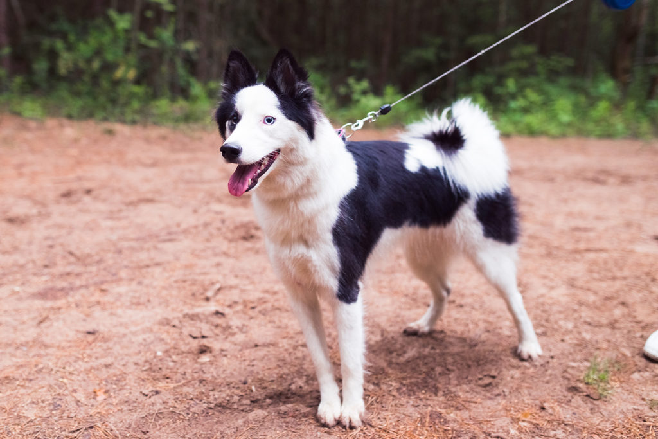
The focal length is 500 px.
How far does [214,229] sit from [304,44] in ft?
43.3

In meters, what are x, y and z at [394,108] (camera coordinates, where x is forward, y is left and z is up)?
(11.23, -1.45, 2.48)

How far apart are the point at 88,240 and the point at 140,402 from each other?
2.43m

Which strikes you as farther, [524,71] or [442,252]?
[524,71]

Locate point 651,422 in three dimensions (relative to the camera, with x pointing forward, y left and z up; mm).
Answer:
(2523, -1618, -1017)

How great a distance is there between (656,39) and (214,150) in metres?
13.8

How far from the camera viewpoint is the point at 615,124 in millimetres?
10539

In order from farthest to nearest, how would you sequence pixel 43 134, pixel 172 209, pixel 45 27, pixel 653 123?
pixel 45 27
pixel 653 123
pixel 43 134
pixel 172 209

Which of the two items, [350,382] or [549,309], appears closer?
[350,382]

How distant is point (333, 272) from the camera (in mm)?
2475

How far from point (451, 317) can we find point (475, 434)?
1.34 metres

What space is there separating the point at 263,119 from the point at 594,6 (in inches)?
787

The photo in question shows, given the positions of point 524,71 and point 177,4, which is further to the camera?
point 524,71

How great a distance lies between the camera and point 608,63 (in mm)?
18844

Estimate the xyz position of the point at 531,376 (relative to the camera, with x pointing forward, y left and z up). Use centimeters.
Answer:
(306, -123, -96)

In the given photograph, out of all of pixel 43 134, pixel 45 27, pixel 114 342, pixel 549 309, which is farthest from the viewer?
pixel 45 27

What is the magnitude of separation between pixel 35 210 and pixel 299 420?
4.06 m

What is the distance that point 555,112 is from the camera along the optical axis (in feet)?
37.7

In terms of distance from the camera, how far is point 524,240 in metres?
5.13

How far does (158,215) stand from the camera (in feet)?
17.3

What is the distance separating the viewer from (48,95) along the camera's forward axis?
33.5 feet

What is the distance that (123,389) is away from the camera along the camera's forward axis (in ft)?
9.29

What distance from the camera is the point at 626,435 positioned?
245 cm
